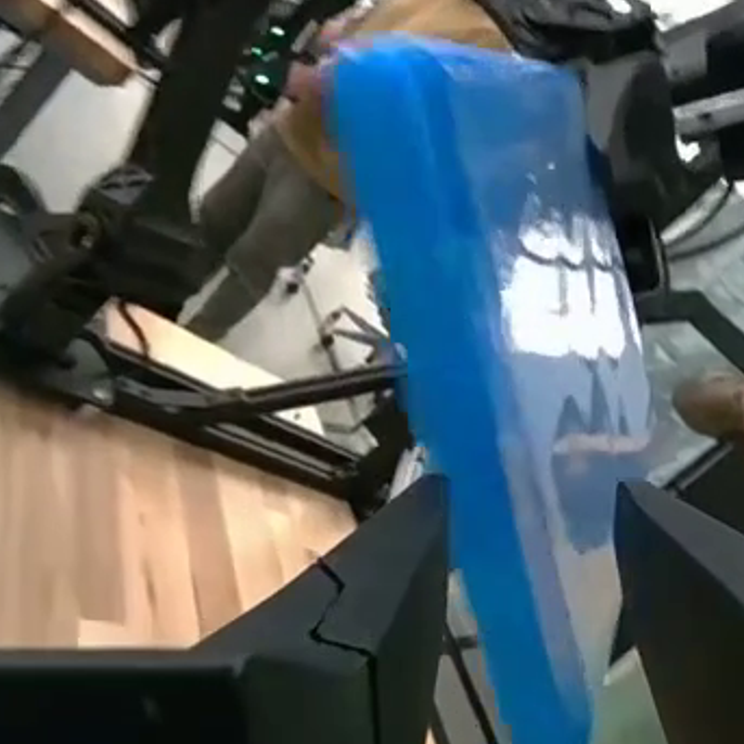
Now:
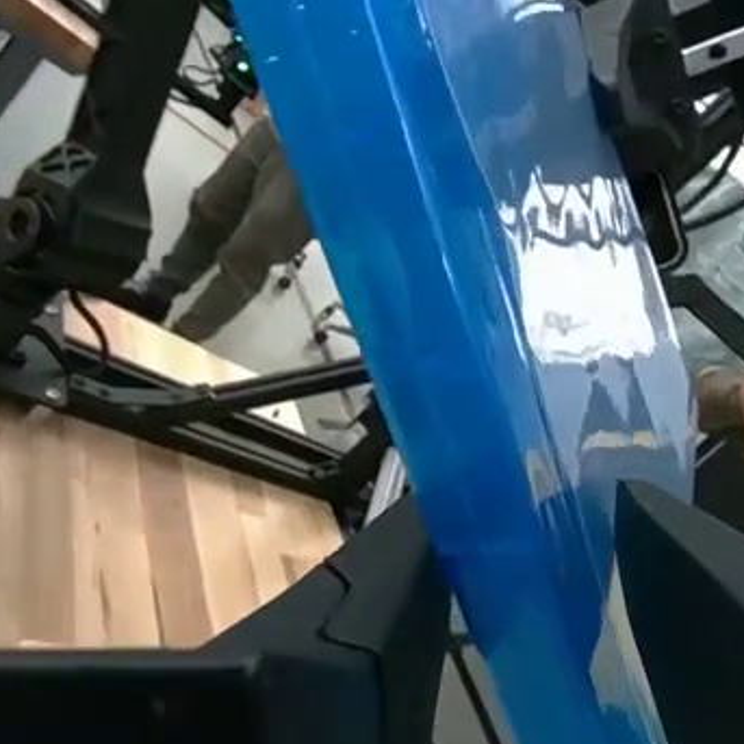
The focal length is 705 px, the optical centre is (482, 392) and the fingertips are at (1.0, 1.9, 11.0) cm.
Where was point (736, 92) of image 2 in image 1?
[720, 149]
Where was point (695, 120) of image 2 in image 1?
[681, 171]
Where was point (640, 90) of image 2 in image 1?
[633, 149]
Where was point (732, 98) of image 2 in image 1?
[716, 153]
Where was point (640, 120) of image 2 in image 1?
[630, 175]
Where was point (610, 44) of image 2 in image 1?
[607, 115]
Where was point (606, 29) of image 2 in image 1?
[604, 101]
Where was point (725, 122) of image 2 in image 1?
[709, 173]
